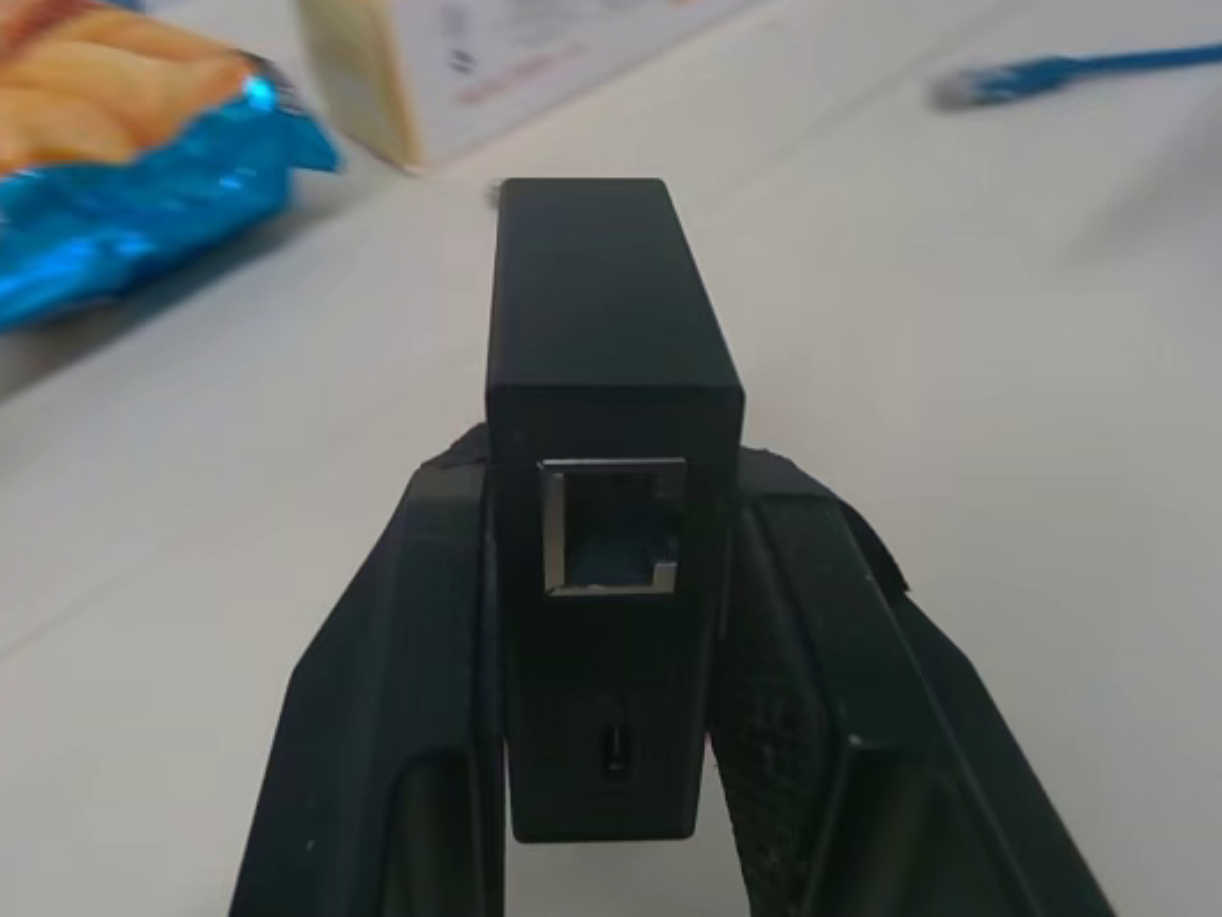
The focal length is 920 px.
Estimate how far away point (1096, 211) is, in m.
0.23
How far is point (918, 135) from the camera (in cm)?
28.0
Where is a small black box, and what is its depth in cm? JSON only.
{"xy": [615, 398], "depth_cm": 6.9}
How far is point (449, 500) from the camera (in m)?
0.07
